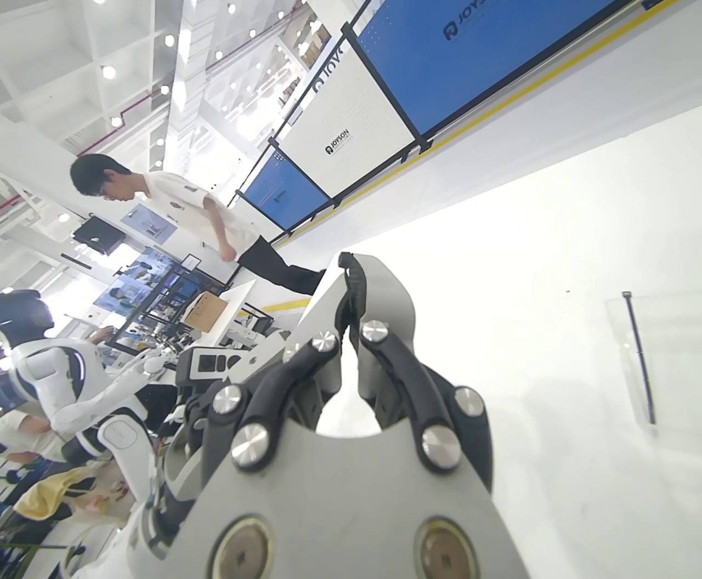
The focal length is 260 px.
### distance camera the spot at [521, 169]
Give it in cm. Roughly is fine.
134 centimetres

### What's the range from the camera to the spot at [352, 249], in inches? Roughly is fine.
28 inches

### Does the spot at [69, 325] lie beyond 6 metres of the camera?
no

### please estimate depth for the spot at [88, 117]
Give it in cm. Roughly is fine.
340 centimetres

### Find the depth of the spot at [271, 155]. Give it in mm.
3005 millimetres

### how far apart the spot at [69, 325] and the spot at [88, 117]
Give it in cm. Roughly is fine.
314 centimetres

